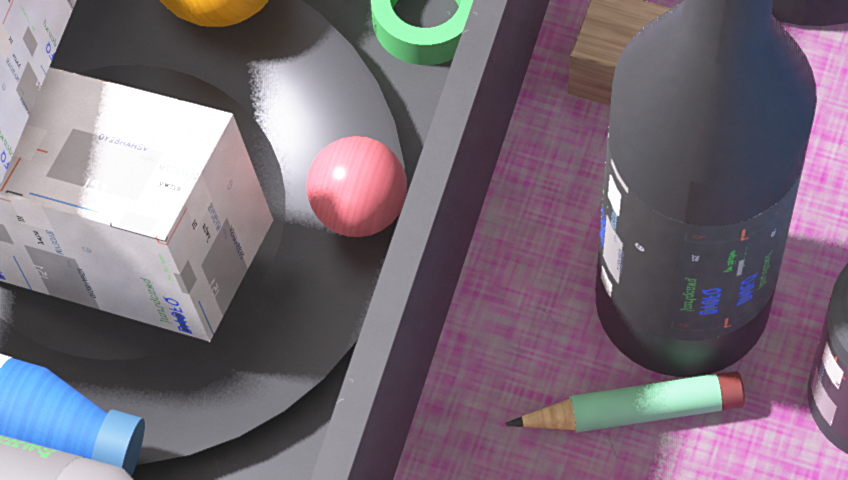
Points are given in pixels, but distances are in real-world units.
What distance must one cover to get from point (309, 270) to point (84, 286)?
0.10 meters

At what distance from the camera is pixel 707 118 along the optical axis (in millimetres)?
1003

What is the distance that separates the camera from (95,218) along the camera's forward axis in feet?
3.65

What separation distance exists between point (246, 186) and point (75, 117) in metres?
0.08

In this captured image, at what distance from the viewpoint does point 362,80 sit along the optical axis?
123.5cm

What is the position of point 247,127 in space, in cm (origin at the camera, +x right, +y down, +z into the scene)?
(-7.8, -5.0, 123.9)

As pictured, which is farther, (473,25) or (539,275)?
(539,275)

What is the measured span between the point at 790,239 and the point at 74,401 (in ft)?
1.05

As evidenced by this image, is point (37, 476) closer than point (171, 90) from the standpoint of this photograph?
Yes

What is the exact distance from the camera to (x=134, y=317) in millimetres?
1175

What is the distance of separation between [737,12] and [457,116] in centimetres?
18.4

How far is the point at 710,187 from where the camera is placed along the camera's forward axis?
1.03 m

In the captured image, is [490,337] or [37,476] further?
[490,337]

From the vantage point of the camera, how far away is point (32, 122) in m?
1.15

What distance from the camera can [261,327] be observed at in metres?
1.19

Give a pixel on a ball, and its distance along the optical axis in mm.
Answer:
(356, 186), 1170 mm

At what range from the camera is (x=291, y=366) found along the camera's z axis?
1179mm

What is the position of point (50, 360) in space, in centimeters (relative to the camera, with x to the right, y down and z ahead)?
(-15.9, 5.1, 119.1)
